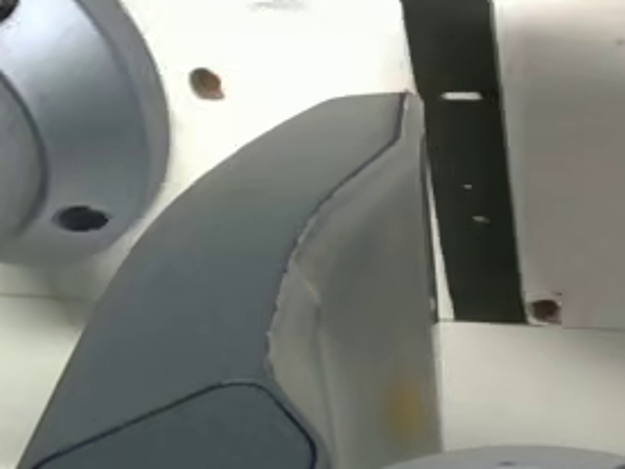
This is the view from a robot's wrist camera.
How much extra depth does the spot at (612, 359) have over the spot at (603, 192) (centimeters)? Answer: The spot at (612, 359) is farther by 3cm.
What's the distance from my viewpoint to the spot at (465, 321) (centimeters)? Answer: Estimated at 24cm.
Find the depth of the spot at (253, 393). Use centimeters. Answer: It's 8cm away.
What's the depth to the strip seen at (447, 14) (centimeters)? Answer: Depth: 19cm.
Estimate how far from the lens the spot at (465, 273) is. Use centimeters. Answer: Depth: 23cm.
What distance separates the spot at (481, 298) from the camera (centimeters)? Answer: Depth: 23cm.
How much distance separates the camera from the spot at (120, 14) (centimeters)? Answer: Roughly 21cm.
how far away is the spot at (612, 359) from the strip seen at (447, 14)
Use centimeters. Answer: Roughly 11cm.
